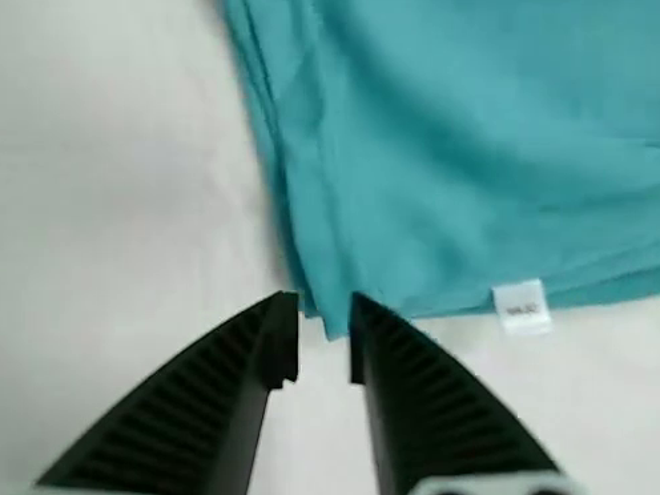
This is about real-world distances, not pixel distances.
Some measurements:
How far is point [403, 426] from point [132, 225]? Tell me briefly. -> roughly 14.5 centimetres
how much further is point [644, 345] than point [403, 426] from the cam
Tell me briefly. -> 10.1 centimetres.
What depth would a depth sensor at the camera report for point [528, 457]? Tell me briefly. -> Its depth is about 8.5 centimetres.
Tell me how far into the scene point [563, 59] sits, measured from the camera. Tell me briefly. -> 18.3 centimetres from the camera.
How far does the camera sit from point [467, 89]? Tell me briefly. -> Somewhere near 18.8 centimetres.
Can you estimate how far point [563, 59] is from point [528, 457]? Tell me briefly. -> Straight line: 13.8 centimetres.
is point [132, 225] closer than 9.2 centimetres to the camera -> No
